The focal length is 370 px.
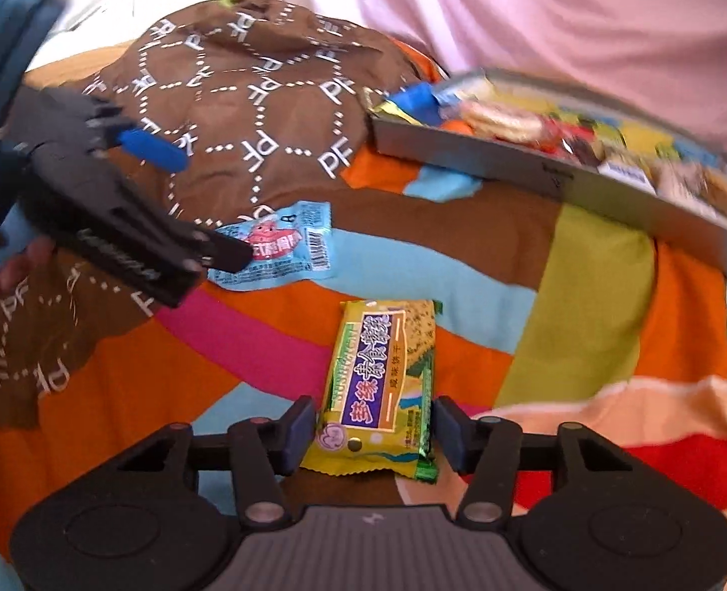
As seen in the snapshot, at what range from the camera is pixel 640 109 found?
0.316 metres

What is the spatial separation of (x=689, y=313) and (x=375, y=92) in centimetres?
31.6

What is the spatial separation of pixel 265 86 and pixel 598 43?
0.397 m

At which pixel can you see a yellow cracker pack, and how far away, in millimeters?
[382, 383], 144 millimeters

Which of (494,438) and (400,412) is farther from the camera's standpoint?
(400,412)

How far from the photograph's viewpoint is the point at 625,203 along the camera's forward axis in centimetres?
20.0

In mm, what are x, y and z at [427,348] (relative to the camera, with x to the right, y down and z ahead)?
(27, 22, 153)

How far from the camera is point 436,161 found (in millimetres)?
298

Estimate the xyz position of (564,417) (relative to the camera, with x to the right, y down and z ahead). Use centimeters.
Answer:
(9.9, 6.0, 15.7)

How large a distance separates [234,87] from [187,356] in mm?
258

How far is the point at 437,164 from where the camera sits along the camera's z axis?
0.299 meters

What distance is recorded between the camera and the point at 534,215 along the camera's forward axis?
0.232 m

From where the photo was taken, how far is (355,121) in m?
0.315

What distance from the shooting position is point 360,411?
136 millimetres

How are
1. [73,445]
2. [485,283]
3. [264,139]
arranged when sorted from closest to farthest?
[73,445] → [485,283] → [264,139]

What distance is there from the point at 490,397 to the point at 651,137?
39.0 centimetres

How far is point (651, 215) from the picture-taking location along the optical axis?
0.627 ft

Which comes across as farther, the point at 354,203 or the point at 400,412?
the point at 354,203
